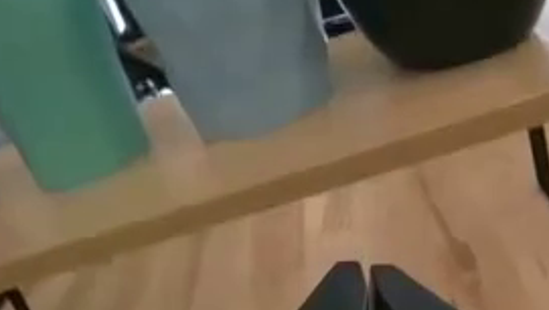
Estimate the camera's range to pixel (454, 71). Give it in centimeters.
28.1 cm.
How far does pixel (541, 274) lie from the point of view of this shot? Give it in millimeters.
352 mm.
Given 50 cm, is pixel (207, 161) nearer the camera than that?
Yep.
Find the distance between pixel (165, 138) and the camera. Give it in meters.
0.342 m.
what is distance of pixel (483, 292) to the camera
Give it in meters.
0.355 m.
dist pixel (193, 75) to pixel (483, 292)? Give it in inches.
7.8 in.
